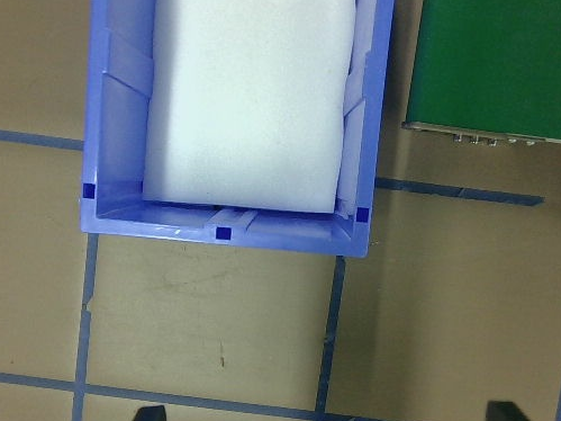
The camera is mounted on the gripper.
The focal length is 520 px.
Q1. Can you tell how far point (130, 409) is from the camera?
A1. 51.6 cm

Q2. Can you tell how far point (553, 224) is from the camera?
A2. 49.3 cm

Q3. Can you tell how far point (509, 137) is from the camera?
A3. 42.1 cm

